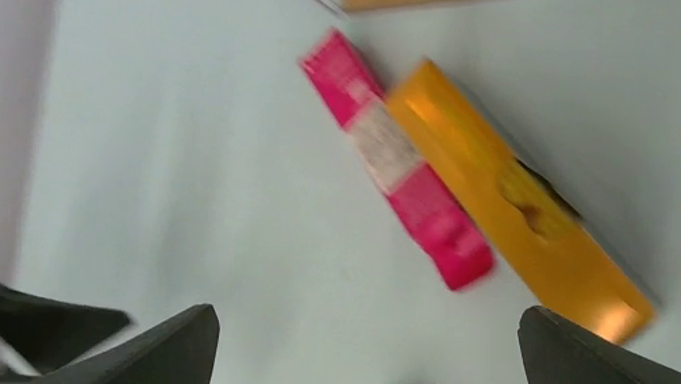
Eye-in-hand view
Q1. Someone sees this photo directly on a screen. Which half, left or right, should they look at to find the orange carton located at column 543, row 240?
A1. right

Q2. Sliding the orange carton located at column 543, row 240 straight sideways out of the frame, which way is the shorter trip, right or left?
A2. right

